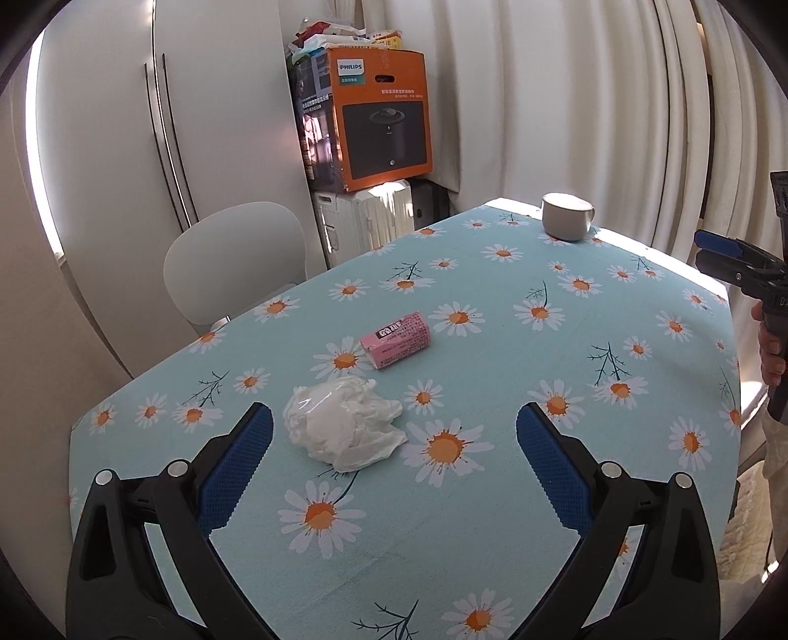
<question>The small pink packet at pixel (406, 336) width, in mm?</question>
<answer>34</answer>
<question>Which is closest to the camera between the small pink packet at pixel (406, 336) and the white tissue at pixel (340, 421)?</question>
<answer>white tissue</answer>
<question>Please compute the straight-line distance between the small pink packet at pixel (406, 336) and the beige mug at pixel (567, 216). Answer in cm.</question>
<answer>38.5</answer>
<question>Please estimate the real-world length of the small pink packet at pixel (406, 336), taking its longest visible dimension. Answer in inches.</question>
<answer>2.5</answer>
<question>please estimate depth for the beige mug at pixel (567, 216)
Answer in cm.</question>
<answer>44.5</answer>
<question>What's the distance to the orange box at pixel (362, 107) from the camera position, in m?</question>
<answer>0.833</answer>
